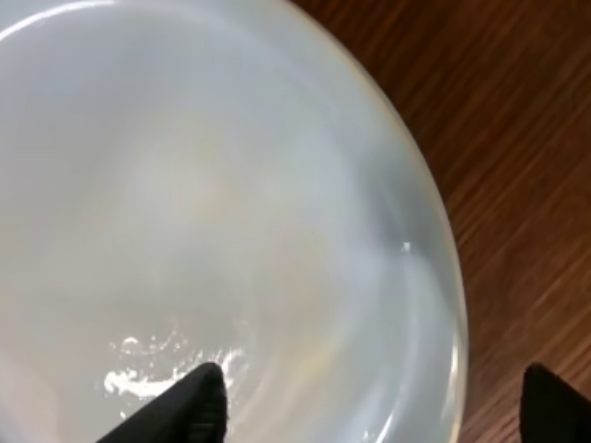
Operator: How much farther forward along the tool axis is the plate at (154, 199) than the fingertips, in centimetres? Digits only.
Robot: 5.6
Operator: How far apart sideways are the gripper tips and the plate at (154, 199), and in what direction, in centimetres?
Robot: left by 5.9
